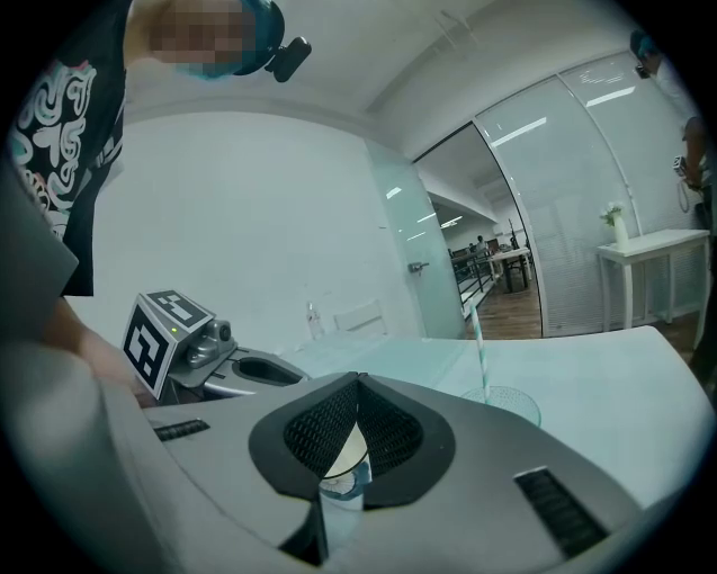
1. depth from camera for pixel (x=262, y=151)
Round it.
I'd estimate 86 cm.
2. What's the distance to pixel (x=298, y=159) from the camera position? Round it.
It's 100 cm away.
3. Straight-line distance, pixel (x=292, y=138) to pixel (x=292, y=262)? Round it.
Somewhere around 100 cm.
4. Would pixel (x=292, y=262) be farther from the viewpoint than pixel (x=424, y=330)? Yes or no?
No
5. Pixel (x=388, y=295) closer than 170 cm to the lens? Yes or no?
Yes
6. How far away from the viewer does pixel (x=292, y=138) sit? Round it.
99 cm or so.
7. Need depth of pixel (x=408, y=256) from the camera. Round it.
I'd say 133 cm.
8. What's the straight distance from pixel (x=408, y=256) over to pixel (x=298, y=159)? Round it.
Approximately 110 cm.
